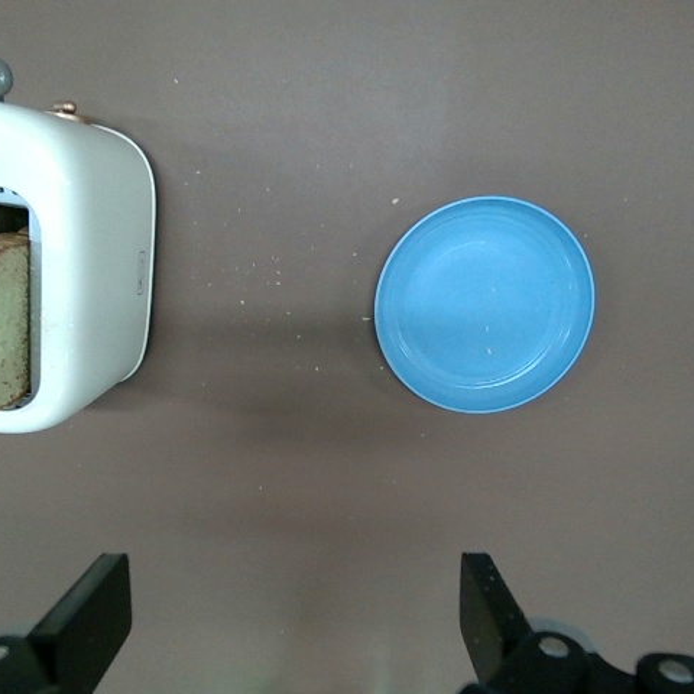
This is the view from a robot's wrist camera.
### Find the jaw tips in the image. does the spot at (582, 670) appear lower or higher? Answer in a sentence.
The spot at (582, 670) is lower in the image.

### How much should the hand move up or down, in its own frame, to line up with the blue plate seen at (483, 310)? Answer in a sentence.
Move 7.1 cm up.

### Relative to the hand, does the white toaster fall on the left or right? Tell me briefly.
Going by the photo, left.

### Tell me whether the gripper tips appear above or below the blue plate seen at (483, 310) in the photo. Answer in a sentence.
In the photo, the gripper tips are below the blue plate seen at (483, 310).

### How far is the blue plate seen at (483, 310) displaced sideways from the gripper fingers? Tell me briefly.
Around 15.0 cm to the right.

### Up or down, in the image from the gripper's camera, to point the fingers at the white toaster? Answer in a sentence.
Go up.

